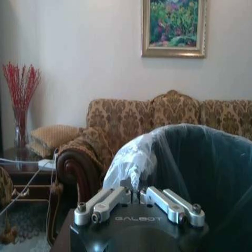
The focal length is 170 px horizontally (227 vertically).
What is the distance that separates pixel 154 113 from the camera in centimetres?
195.5

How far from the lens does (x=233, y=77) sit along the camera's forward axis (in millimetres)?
2221

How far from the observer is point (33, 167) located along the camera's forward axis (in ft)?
4.782

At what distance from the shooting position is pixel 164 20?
2.145 meters

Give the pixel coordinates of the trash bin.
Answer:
(206, 173)

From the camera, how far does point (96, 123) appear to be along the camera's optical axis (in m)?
1.863

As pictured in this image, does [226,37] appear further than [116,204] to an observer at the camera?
Yes

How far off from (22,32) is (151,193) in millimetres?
2539

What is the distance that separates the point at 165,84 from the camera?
2.207m

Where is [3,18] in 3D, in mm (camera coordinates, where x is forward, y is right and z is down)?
(2114, -1546, -1018)

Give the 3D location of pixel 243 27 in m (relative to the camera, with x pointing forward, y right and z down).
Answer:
(2.190, 1.500, -0.951)

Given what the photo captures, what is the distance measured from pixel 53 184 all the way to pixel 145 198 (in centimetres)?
131.7

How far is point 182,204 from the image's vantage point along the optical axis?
16.5 cm

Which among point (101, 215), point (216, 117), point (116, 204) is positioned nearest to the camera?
point (101, 215)

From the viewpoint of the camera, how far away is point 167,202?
6.62 inches

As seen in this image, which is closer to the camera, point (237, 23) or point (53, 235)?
point (53, 235)

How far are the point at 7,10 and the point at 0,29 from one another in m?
0.201

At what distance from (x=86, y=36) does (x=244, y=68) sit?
206.2 cm
